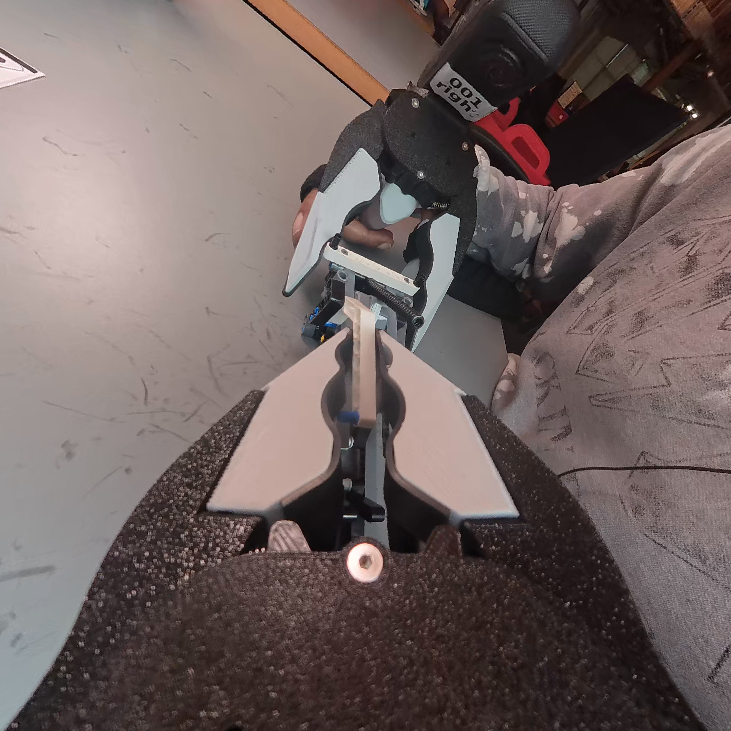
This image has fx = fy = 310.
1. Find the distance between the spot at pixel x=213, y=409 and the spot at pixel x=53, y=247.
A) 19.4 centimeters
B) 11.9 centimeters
B)
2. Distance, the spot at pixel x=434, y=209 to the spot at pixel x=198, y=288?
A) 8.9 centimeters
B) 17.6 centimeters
B)
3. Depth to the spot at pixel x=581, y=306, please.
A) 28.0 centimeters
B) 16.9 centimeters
A)
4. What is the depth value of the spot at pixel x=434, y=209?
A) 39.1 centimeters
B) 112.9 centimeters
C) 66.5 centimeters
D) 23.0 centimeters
D)
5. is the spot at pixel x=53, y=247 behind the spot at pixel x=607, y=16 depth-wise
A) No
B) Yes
A)
